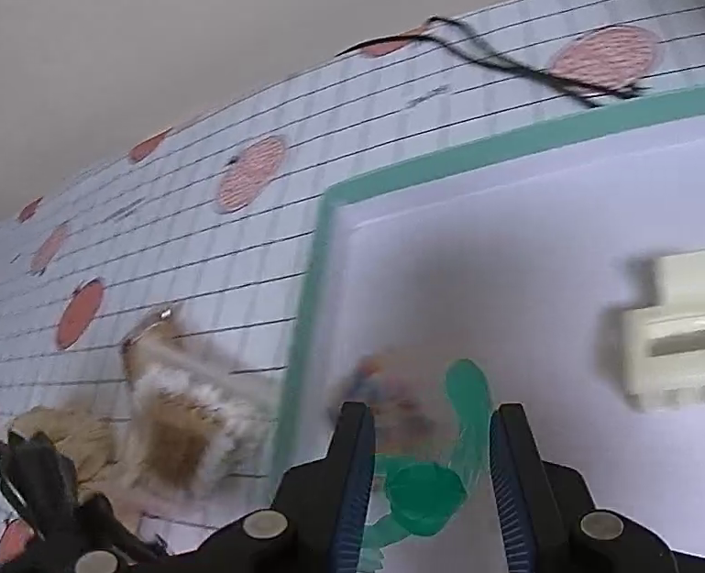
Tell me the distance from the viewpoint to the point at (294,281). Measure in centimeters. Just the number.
32.1
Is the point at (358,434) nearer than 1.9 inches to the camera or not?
no
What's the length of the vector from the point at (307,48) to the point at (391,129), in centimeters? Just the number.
22.5
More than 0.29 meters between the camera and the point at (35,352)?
yes
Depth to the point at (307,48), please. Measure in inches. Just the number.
20.4
